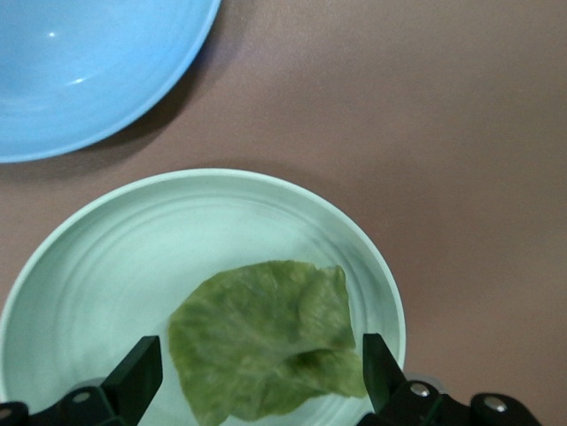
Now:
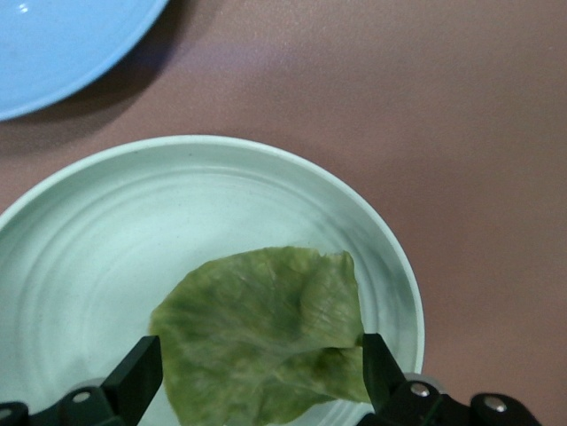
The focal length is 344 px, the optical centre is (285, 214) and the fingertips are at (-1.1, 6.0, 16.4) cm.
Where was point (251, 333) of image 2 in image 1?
[256, 335]
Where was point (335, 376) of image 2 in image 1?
[328, 374]
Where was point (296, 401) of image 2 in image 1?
[293, 395]
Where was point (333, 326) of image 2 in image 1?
[326, 330]
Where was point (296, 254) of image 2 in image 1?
[295, 267]
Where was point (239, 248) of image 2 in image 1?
[247, 260]
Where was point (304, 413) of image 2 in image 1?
[300, 405]
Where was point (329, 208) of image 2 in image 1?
[324, 227]
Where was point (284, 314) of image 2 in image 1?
[284, 319]
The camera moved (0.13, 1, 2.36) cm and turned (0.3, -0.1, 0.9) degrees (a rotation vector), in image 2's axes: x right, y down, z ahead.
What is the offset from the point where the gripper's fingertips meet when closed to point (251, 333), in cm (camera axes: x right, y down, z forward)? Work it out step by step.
Same point in image 1: (256, 335)
Lens distortion: small
Without the rotation = (256, 335) rotated by (-0.3, 0.1, -0.9) degrees = (258, 337)
Shift in x = 258 - 251 = 7 px, too small to triangulate
Depth by eye ~ 15.2 cm
Right of the camera = (x - centre x) * depth / focal length = (251 - 285) * 15.2 / 344 = -1.5 cm
Down from the camera = (y - centre y) * depth / focal length = (333 - 214) * 15.2 / 344 = 5.3 cm
Offset = (right, down, depth) - fingertips = (-1.5, 5.3, 15.2) - (-1.1, 6.0, 16.4) = (-0.4, -0.7, -1.2) cm
Between the fingers? yes
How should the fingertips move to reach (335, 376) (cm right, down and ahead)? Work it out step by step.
Same point in image 1: (328, 374)
Lens distortion: small
Without the rotation = (328, 374) rotated by (-0.3, 0.1, -0.9) degrees = (331, 376)
Shift in x = 331 - 335 = -4 px, too small to triangulate
Depth by eye ~ 15.6 cm
Right of the camera = (x - centre x) * depth / focal length = (335 - 285) * 15.6 / 344 = 2.3 cm
Down from the camera = (y - centre y) * depth / focal length = (376 - 214) * 15.6 / 344 = 7.3 cm
Offset = (right, down, depth) - fingertips = (2.3, 7.3, 15.6) - (-1.1, 6.0, 16.4) = (3.4, 1.3, -0.8) cm
Between the fingers? maybe
